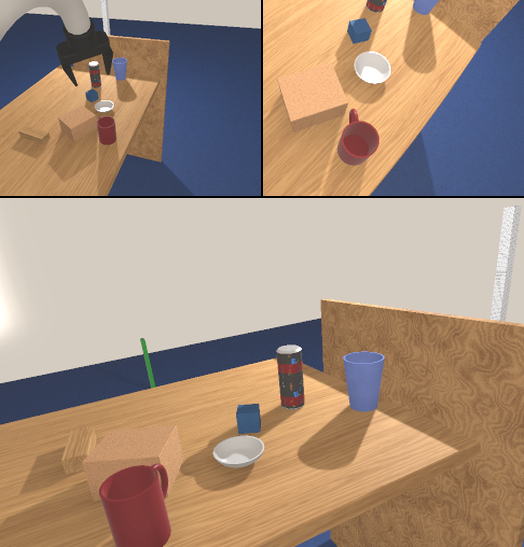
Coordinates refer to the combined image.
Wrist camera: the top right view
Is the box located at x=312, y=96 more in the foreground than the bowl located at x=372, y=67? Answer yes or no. yes
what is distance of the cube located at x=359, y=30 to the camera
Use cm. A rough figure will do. 58 centimeters
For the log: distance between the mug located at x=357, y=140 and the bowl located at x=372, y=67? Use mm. 186 millimeters
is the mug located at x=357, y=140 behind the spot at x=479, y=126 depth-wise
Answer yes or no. no
